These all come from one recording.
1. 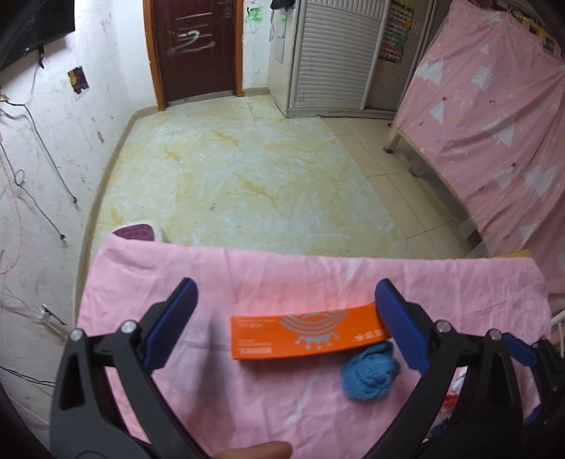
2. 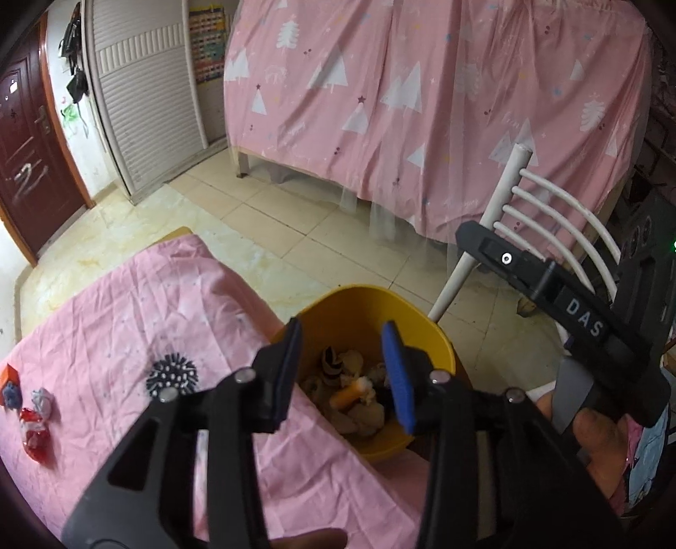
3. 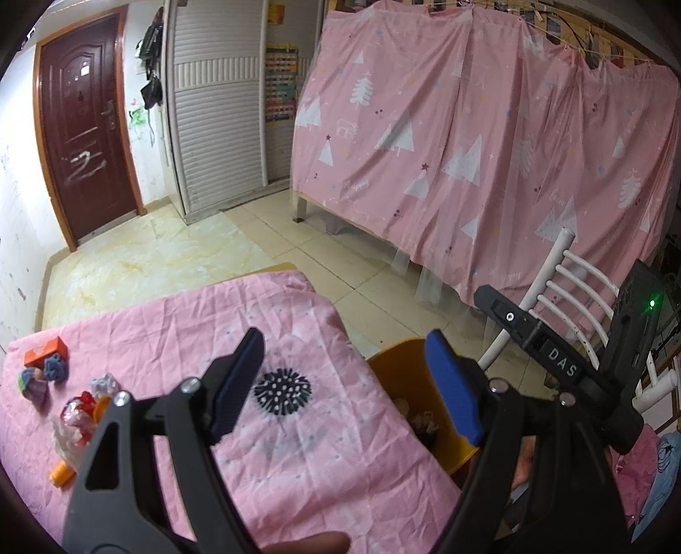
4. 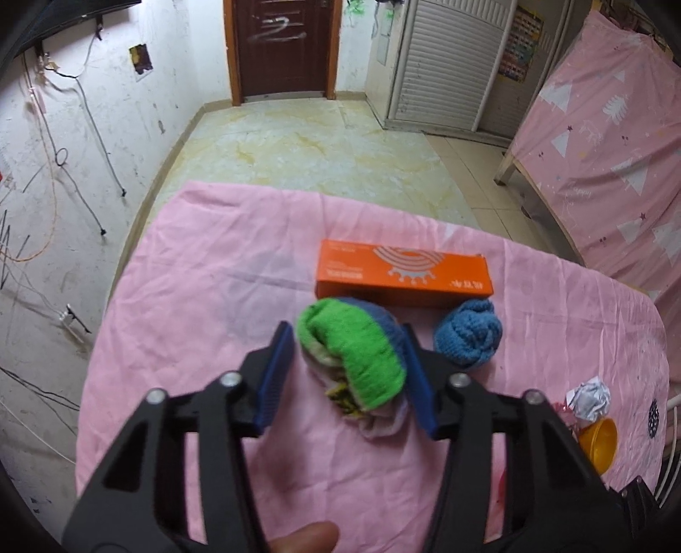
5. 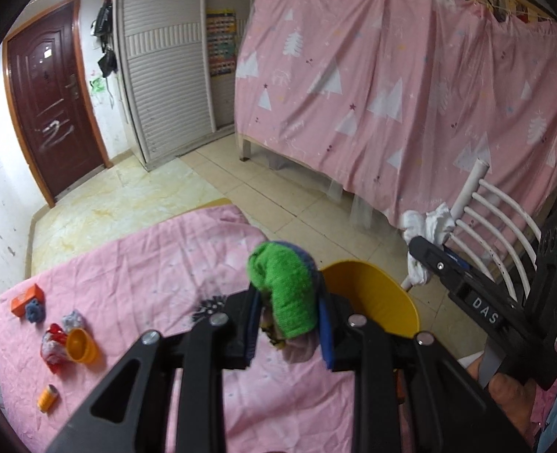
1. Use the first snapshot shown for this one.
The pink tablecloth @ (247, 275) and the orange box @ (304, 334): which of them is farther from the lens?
The pink tablecloth.
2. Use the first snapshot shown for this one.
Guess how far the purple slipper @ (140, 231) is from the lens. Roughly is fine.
36 inches.
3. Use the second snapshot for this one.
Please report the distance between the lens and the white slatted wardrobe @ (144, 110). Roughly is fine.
45 inches.
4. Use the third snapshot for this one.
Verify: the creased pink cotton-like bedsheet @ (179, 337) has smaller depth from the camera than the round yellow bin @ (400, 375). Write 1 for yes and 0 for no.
1
